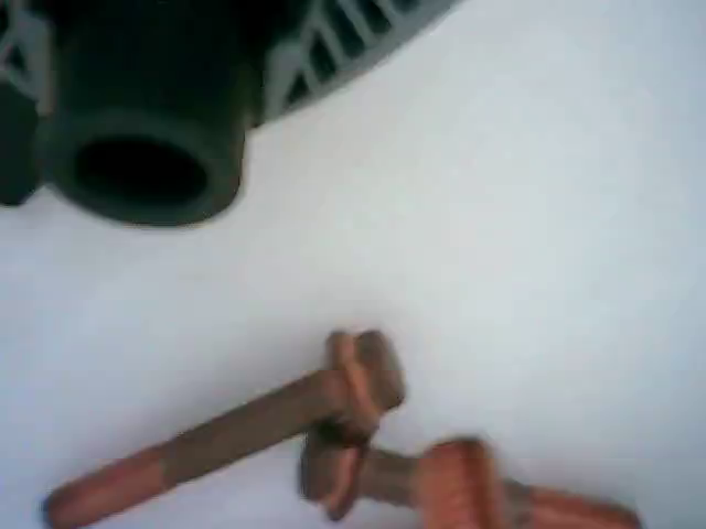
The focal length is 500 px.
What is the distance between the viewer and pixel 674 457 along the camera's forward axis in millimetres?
195

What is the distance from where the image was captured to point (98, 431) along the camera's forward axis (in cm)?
20.0

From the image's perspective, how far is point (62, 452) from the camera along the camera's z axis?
7.70 inches

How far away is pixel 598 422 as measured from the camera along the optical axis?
0.201 metres

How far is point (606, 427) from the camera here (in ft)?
0.656

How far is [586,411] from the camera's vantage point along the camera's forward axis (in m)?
0.203

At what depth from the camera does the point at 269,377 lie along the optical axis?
21.2 centimetres

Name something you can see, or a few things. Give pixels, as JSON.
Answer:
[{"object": "loose bolt", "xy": [220, 435]}, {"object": "black sleeve", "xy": [143, 165]}]
